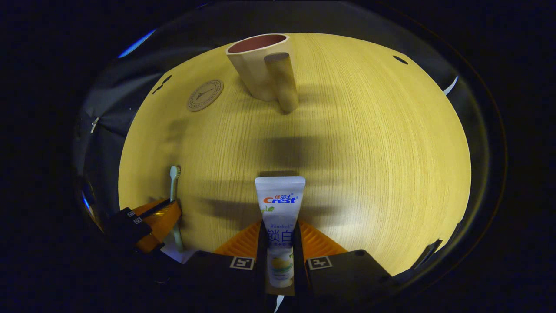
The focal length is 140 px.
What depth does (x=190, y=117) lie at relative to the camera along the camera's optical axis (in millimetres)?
223

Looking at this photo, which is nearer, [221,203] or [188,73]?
[221,203]

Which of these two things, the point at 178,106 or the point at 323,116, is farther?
the point at 178,106

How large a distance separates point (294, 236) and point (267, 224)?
0.094 ft

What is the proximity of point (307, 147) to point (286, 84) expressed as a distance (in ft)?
0.275

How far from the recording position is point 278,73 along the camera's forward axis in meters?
0.100

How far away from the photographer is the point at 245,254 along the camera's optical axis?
0.075m

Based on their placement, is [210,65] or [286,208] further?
[210,65]

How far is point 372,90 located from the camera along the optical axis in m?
0.166

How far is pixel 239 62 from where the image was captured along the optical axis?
0.114 metres

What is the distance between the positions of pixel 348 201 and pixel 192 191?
0.215 metres

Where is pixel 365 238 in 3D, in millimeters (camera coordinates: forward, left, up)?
(119, -105, -107)

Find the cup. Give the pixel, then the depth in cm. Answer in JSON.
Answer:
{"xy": [256, 65], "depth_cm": 11.7}

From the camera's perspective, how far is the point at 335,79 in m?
0.183

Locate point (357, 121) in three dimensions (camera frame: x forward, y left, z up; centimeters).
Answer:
(15.8, -10.5, 5.8)

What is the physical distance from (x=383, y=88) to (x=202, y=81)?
1.287 feet

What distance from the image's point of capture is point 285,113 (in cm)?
18.1

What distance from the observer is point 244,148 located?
179 mm
